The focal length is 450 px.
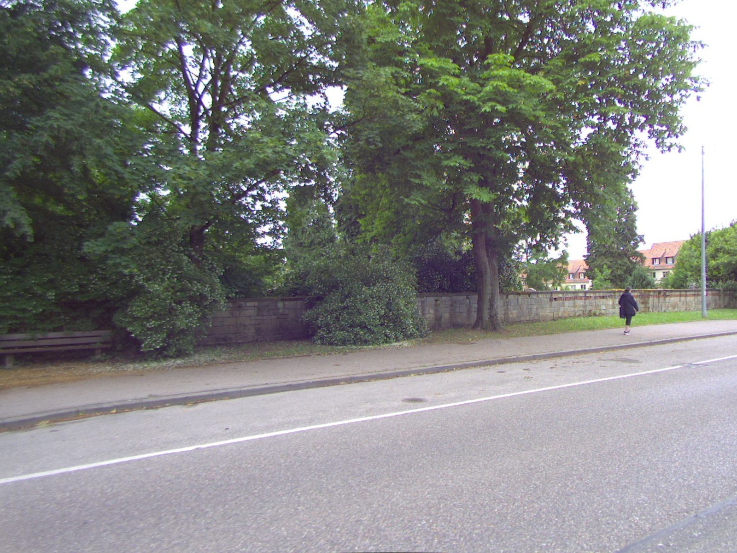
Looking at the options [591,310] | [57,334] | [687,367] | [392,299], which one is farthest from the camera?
[591,310]

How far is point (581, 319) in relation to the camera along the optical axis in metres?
18.2

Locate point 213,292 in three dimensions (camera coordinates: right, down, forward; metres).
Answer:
(-3.62, 0.37, 10.85)

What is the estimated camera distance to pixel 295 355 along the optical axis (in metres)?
10.4

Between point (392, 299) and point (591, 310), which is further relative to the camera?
point (591, 310)

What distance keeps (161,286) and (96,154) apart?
279 centimetres

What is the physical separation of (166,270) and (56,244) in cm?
265

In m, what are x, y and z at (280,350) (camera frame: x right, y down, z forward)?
(-2.12, 1.72, 11.18)

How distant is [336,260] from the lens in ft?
47.3

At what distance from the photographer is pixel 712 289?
2959 centimetres

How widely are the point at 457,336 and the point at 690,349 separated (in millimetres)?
6068

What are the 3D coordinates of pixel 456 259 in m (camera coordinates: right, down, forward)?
(3.56, -0.67, 18.19)

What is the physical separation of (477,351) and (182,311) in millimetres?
6929

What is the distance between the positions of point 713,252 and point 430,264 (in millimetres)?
23313

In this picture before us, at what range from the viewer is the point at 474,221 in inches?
621

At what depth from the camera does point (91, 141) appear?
8.23 meters

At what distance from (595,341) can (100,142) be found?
41.3 feet

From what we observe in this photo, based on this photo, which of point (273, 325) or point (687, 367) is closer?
point (687, 367)

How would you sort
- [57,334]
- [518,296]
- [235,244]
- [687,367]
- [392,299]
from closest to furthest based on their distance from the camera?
[687,367]
[57,334]
[392,299]
[235,244]
[518,296]

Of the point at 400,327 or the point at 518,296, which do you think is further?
the point at 518,296

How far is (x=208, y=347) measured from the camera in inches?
463

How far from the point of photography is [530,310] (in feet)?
64.4

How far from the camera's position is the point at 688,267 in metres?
34.5
